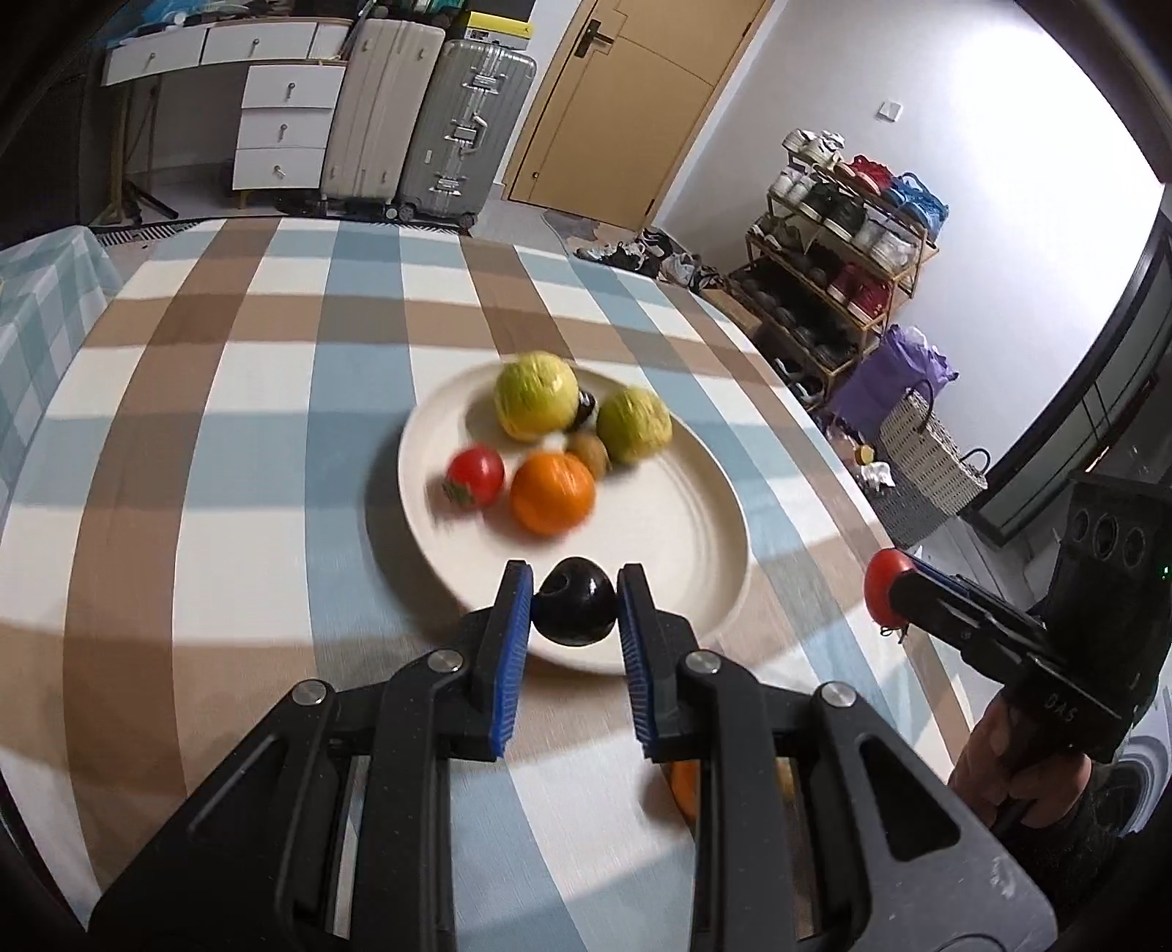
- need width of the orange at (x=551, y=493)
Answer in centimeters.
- Approximately 3.9cm.
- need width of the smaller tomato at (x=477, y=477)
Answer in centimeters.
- Approximately 2.8cm.
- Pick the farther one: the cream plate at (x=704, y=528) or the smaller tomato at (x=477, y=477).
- The cream plate.
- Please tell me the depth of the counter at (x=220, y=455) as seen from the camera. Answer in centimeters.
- Approximately 17.1cm.
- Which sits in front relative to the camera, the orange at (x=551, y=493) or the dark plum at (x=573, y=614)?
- The dark plum.
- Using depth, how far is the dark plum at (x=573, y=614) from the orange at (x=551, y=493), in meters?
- Approximately 0.091m.
